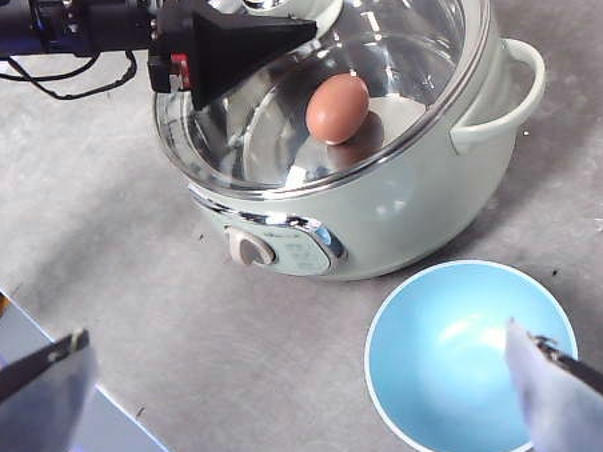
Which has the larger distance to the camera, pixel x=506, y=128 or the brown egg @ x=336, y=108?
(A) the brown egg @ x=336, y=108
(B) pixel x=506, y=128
(A)
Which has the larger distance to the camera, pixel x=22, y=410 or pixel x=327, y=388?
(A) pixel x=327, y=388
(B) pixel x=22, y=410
(A)
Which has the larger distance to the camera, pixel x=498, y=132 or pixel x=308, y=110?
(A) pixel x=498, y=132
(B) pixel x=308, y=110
(B)
